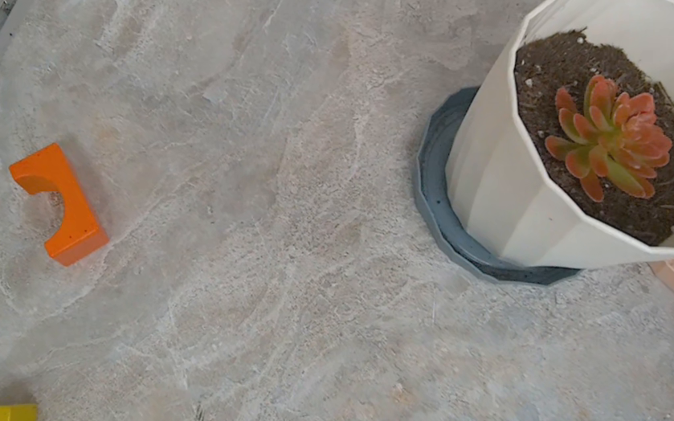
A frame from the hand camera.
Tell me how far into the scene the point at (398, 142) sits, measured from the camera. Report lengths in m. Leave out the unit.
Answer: 0.378
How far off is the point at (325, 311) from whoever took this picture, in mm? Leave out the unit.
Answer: 343
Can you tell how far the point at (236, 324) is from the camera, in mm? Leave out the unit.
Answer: 330
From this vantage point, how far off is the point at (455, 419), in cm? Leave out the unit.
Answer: 34.3
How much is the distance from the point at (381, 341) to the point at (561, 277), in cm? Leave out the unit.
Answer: 11.9
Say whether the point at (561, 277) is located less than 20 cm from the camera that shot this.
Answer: no
